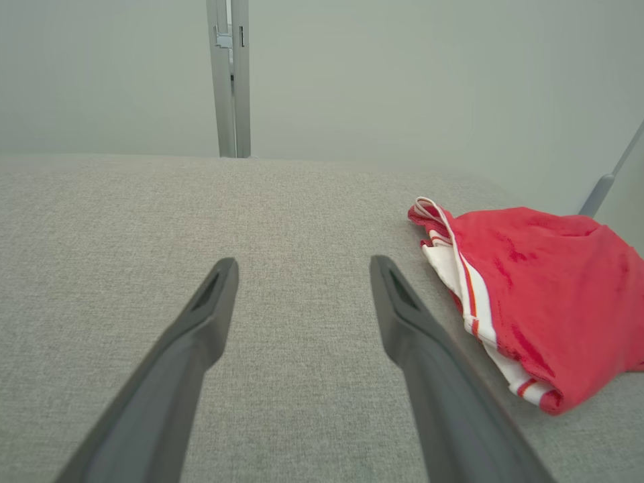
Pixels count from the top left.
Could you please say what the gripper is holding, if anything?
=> The gripper is not holding anything; its fingers are open and empty.
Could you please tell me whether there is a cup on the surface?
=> No, there is no cup on the surface.
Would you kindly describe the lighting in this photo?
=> The lighting is soft and fairly even, with no harsh shadows.
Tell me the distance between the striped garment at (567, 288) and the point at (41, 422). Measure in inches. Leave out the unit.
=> 12.9
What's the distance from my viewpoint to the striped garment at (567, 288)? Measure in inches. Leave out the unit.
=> 9.5
